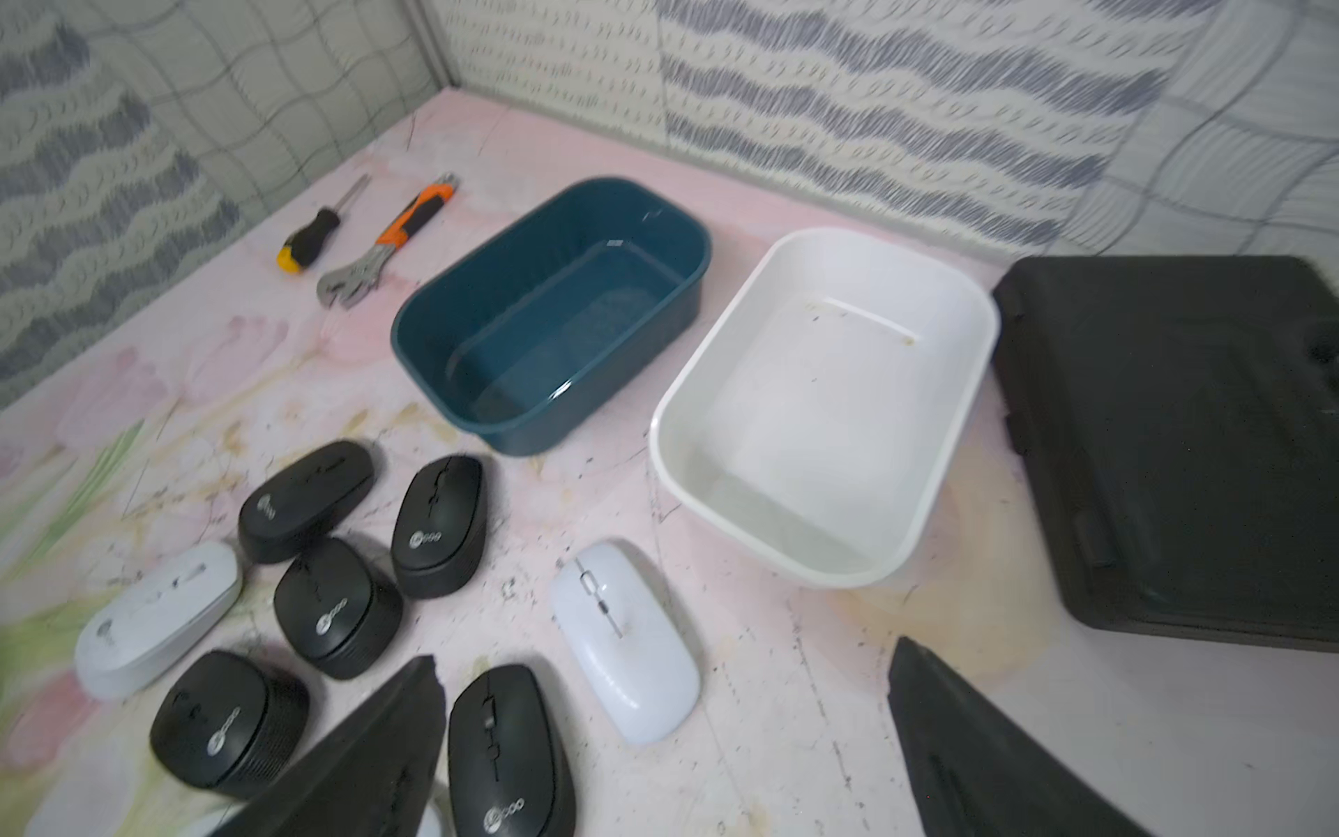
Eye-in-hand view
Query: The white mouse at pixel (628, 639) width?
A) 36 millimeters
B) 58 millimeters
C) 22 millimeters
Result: B) 58 millimeters
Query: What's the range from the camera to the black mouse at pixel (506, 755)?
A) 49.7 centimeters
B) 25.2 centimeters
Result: B) 25.2 centimeters
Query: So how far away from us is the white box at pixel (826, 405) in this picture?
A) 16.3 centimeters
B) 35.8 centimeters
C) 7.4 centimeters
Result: B) 35.8 centimeters
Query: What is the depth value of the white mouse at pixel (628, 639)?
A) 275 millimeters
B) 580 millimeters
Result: A) 275 millimeters
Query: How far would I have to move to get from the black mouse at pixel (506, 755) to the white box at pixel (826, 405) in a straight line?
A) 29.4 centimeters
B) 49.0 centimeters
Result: A) 29.4 centimeters
